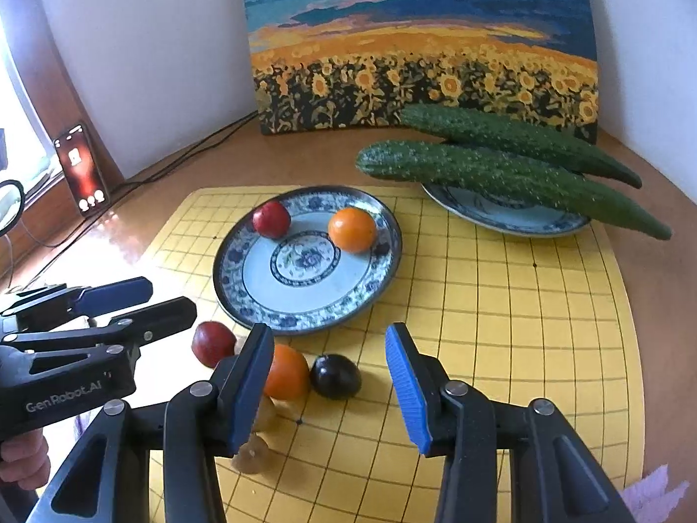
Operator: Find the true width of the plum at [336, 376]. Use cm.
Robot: 2.7 cm
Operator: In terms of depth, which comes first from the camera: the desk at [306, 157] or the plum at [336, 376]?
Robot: The plum
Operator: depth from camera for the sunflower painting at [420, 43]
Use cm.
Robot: 30.1 cm
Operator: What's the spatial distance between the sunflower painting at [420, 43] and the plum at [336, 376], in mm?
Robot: 372 mm
